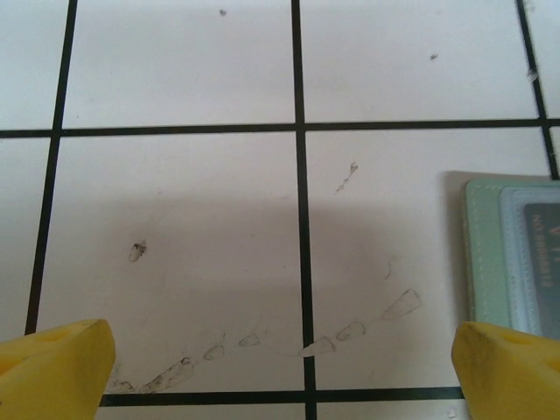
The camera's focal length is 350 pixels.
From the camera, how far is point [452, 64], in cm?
Approx. 14.6 centimetres
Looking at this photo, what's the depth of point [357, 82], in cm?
Approx. 14.4 centimetres
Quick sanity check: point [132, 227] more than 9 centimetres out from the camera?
Yes
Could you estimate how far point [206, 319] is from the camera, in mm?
Approx. 124 millimetres
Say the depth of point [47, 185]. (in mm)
Approx. 135 millimetres
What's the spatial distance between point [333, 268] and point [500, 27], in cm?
Approx. 12.9 centimetres
